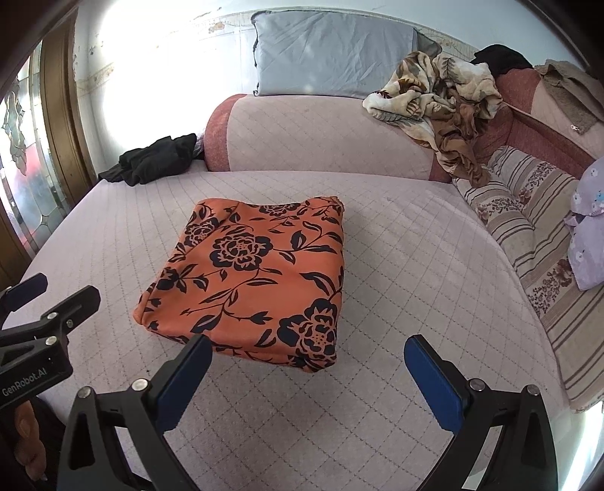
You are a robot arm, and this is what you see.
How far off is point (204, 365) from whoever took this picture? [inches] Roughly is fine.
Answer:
Roughly 4 in.
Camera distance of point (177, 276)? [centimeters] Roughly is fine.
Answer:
Roughly 26 cm.
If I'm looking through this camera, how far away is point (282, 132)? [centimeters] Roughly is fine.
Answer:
Roughly 57 cm.
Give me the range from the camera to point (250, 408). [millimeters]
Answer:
Roughly 196 mm.
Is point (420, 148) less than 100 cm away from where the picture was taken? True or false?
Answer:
True.
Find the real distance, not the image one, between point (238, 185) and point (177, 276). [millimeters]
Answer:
Roughly 344 mm.
